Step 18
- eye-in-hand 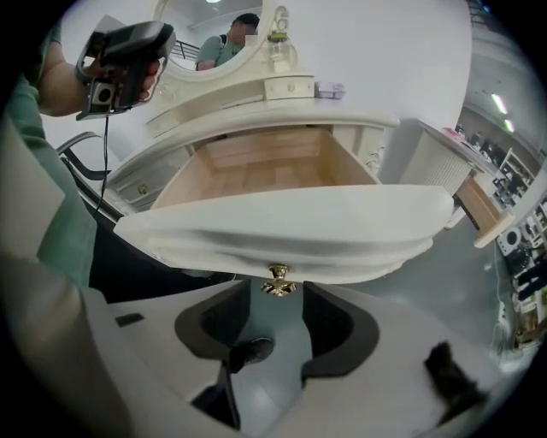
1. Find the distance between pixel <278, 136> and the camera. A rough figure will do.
263 mm.
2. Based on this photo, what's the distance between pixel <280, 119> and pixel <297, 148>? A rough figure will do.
96 mm.
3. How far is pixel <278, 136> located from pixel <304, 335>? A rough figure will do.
799 mm.
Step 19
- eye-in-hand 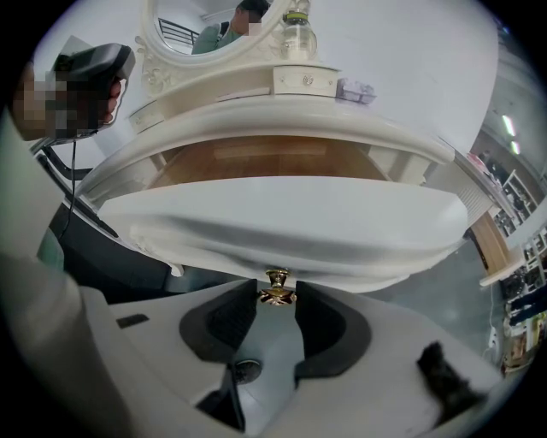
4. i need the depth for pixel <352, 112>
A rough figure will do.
87 mm.
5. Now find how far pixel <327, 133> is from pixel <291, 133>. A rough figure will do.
35 mm.
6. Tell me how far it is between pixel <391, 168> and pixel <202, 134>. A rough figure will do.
287 mm.
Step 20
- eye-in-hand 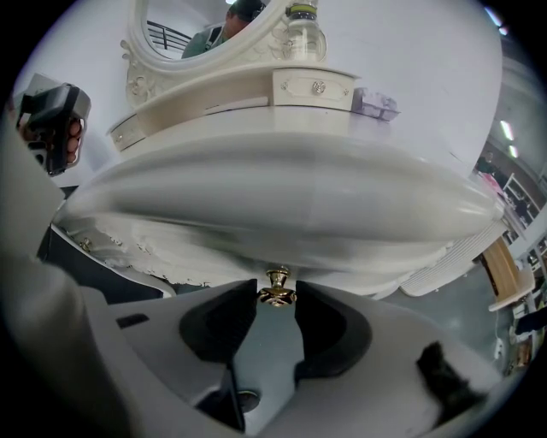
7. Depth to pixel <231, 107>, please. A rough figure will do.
268 mm.
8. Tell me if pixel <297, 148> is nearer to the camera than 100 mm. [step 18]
No.
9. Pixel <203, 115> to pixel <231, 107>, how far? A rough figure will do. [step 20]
85 mm.
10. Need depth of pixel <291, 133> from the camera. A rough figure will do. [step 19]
110 mm.
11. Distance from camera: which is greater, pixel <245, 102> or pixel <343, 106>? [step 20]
Pixel <245, 102>.
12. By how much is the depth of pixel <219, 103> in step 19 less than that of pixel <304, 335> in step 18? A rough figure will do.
400 mm.
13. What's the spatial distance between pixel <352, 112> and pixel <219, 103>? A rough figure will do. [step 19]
125 mm.
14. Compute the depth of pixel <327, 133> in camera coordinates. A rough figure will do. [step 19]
103 mm.
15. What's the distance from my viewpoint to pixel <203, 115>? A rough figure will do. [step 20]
277 mm.
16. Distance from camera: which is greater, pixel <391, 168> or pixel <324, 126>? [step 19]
Pixel <391, 168>.
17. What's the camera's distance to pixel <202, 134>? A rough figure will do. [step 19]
115 mm.
